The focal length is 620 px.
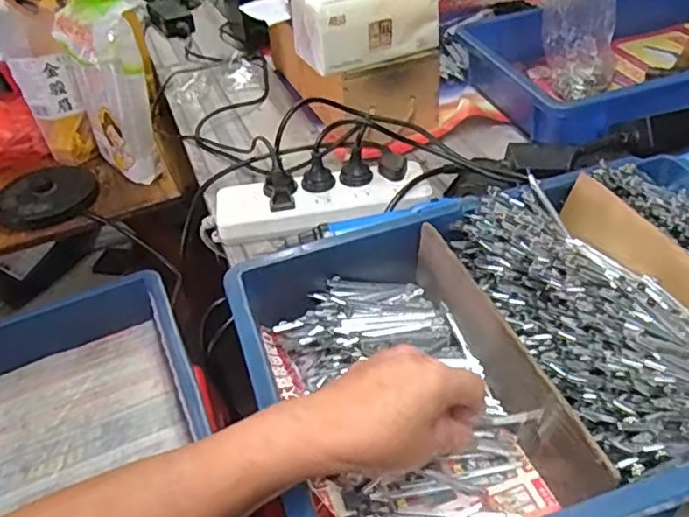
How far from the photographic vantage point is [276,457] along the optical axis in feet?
0.98

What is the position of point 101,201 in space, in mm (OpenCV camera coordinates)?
(-349, -82, 892)

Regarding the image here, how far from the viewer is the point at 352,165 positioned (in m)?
0.64

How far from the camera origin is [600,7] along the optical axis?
29.52 inches

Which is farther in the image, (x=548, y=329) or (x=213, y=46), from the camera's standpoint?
(x=213, y=46)

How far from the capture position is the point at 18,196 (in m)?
0.88

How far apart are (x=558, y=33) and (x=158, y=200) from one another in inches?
23.24

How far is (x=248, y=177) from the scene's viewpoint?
73.5 cm

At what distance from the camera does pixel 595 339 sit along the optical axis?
412 millimetres

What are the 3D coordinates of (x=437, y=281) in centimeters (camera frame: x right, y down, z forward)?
(7.7, 1.9, 50.7)

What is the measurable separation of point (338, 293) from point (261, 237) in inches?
5.64

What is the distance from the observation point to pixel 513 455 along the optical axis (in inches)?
16.79

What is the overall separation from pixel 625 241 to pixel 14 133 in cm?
91.6

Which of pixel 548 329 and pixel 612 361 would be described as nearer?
pixel 612 361

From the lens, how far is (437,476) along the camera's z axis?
41.7cm

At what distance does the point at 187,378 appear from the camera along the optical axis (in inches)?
25.32

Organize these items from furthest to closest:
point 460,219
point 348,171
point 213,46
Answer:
point 213,46, point 348,171, point 460,219

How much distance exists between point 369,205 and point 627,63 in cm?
46.6

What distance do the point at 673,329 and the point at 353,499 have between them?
0.24 metres

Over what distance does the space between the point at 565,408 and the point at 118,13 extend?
2.185 feet

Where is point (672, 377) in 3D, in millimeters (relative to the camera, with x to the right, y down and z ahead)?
(199, 72, 371)

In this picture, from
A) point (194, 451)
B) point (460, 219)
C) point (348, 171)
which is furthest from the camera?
point (348, 171)

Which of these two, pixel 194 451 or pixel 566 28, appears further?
pixel 566 28
